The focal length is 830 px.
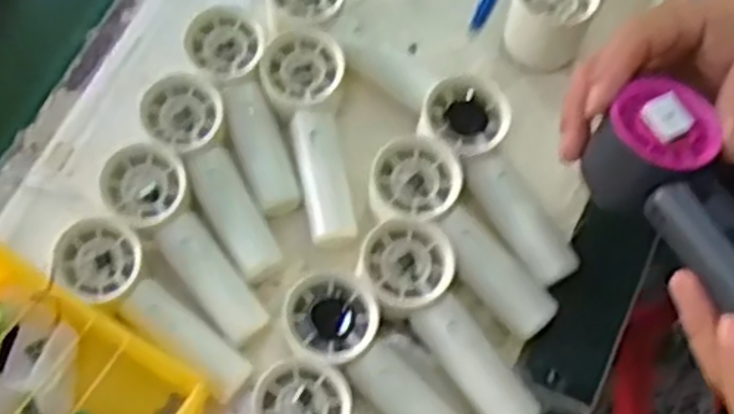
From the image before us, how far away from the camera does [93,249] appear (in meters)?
0.52

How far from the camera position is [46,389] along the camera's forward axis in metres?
0.51

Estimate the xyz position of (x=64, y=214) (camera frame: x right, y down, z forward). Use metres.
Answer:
(-0.221, 0.005, 0.591)

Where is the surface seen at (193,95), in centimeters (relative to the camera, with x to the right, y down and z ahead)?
(-12.0, -7.6, 57.0)

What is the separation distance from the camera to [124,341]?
1.650ft

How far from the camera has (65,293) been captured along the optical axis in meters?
0.51

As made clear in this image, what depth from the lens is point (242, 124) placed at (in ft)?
1.86

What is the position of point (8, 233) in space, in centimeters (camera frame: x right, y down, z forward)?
(-25.4, 1.8, 57.0)

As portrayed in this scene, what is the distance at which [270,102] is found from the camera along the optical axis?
57.5 centimetres

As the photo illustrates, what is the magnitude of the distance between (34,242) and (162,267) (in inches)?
4.39

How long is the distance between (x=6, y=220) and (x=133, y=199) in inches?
4.16

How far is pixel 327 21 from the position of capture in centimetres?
61.2

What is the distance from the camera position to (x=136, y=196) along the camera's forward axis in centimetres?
54.7

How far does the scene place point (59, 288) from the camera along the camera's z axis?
0.51 m

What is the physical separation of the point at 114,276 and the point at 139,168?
2.94 inches

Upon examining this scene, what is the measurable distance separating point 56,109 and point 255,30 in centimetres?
17.0

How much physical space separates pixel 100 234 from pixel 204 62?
142 millimetres
